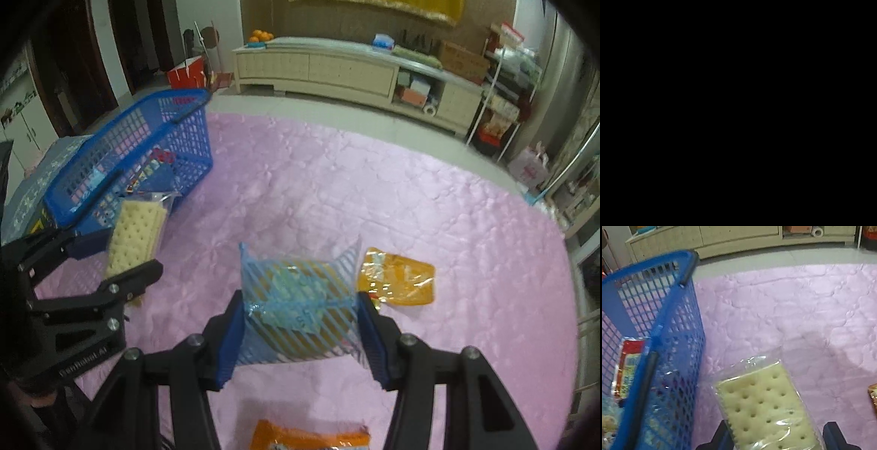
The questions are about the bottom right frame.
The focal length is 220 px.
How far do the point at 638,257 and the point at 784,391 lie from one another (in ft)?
5.646

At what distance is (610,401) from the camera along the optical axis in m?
0.225

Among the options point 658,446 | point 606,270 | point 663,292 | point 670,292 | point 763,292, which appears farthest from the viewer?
point 606,270

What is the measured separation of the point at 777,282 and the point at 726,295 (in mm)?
98

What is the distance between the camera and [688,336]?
0.751 feet

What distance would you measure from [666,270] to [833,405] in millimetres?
269

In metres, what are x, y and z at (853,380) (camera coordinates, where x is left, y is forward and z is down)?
(-0.134, 0.224, 0.048)

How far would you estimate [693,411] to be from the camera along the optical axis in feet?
0.775

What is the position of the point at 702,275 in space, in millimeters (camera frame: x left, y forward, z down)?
(260, 1405, -422)

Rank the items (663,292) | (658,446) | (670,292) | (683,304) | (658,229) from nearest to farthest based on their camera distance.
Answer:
(658,446), (670,292), (683,304), (663,292), (658,229)

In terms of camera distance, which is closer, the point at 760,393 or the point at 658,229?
the point at 760,393

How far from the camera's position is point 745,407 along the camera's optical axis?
109mm

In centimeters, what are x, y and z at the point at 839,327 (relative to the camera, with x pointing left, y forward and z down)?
(-14.4, 28.8, -1.9)

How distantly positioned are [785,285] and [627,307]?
275 mm

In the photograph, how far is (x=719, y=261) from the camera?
4.964 ft

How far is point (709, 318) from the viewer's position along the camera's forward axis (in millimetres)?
353

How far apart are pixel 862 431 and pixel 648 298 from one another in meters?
0.331

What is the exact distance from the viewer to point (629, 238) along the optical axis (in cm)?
164.7

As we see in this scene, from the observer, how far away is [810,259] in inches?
52.68

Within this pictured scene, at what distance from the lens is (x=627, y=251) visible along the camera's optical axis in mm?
1731

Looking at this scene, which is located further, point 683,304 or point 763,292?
point 763,292

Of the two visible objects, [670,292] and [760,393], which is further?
[670,292]

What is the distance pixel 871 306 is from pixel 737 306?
0.745ft
